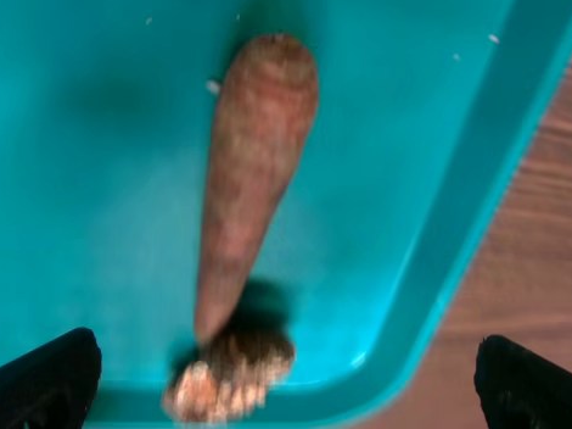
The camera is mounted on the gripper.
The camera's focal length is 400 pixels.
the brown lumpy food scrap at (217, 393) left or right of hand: Left
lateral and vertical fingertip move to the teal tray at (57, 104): Left: 7 centimeters and up: 5 centimeters
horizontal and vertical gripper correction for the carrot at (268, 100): Left: 0 centimeters and up: 5 centimeters
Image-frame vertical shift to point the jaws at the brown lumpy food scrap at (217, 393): Down
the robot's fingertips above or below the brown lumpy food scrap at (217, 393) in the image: Above
